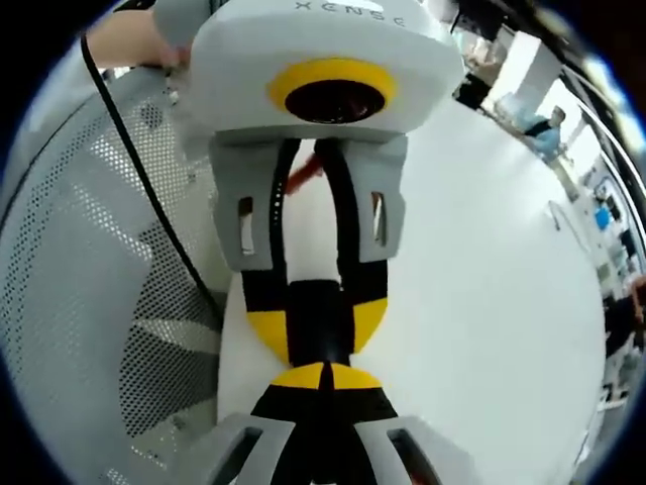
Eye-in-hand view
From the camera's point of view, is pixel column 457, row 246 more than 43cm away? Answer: no
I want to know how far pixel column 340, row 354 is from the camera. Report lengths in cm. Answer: 12.0cm
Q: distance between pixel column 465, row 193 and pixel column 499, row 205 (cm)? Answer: 7.6cm
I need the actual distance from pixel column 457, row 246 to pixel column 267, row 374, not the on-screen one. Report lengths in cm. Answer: 20.5cm
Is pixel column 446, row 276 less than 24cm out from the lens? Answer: yes
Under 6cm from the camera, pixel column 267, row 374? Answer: no
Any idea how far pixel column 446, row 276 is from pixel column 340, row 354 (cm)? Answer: 12.0cm
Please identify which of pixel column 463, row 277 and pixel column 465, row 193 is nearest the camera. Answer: pixel column 463, row 277
